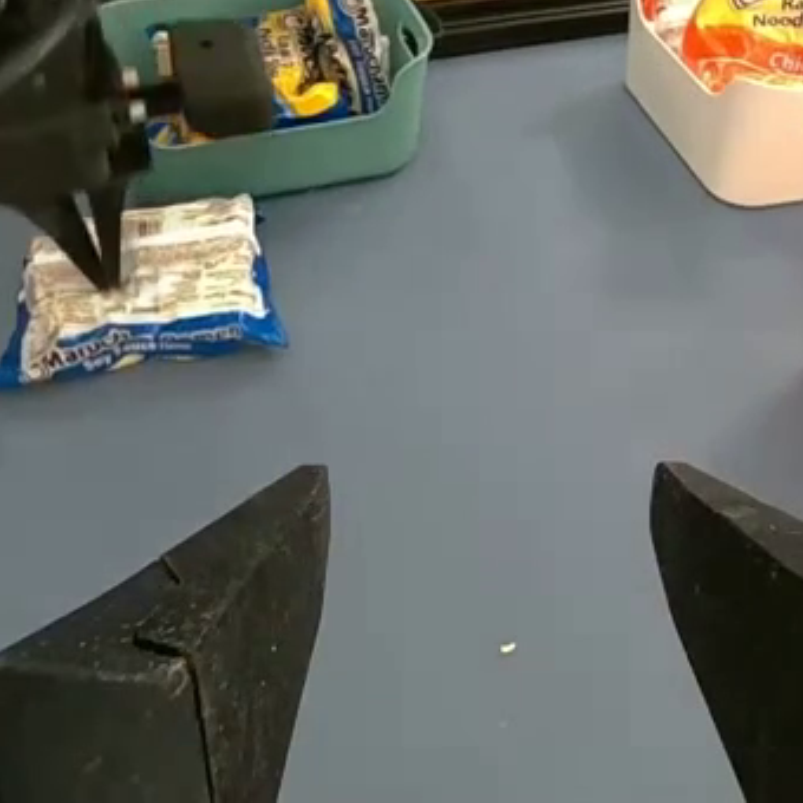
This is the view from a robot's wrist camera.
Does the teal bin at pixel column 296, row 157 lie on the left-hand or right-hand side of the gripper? Left
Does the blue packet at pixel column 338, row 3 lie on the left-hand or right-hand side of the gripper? Left
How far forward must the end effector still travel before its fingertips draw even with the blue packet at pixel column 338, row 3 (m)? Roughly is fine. About 0.37 metres
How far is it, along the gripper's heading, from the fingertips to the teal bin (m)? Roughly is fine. About 0.37 metres
